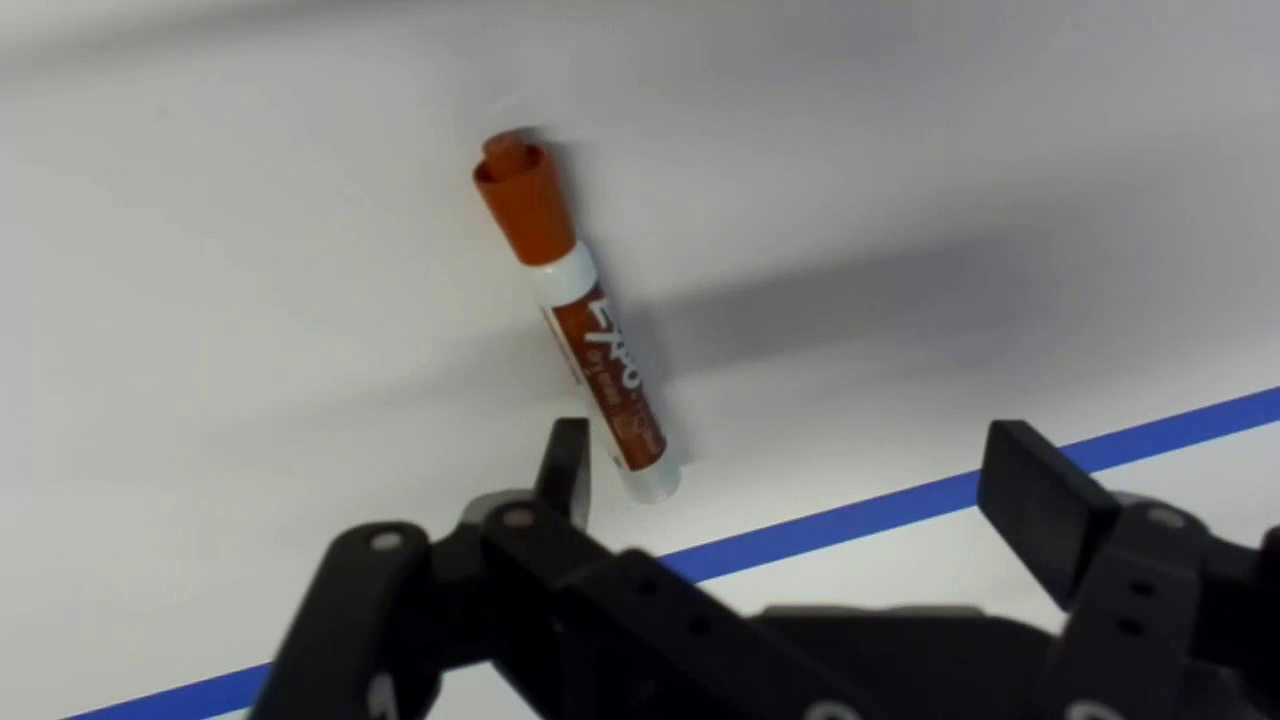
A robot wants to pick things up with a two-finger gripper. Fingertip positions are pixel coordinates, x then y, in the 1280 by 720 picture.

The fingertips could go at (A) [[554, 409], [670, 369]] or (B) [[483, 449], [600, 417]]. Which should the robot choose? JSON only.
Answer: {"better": "A", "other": "finger_hits_object"}

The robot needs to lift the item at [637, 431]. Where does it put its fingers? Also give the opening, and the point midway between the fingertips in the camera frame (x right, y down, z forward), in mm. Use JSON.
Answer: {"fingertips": [[531, 373], [663, 325]], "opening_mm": 39, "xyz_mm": [-14, -4, 207]}

